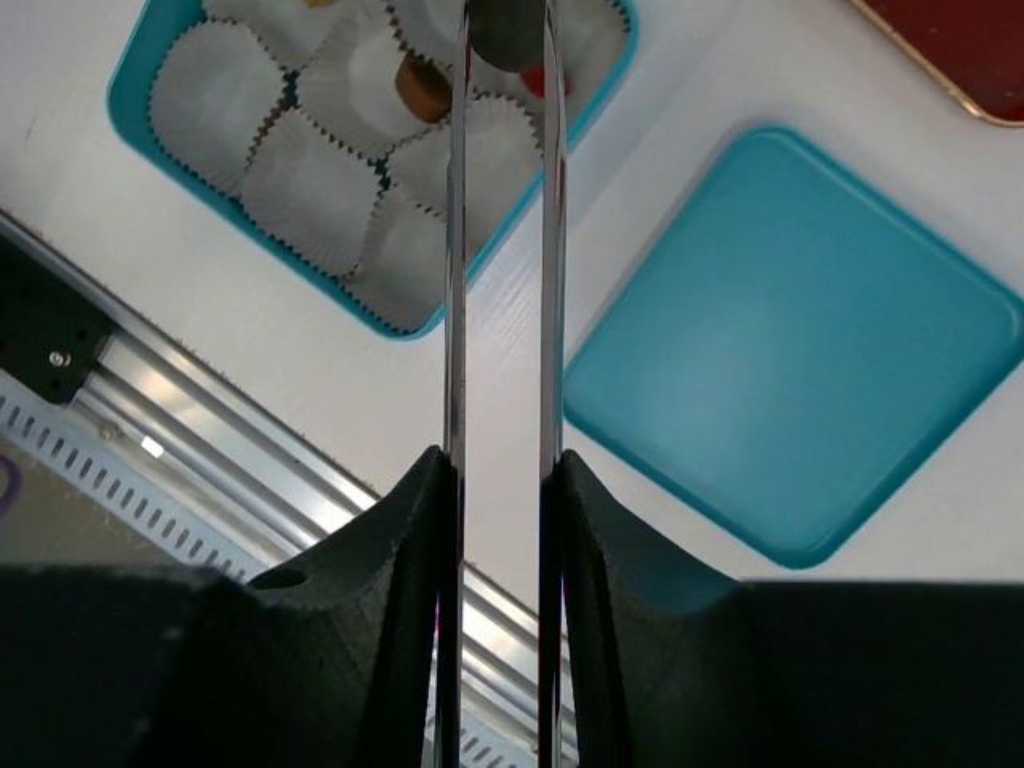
(1) To grasp the vacant crinkled paper cup at x=311, y=191, what opening width is needed?
A: 6.5 cm B: 3.8 cm C: 11.3 cm D: 19.4 cm
Solution: A
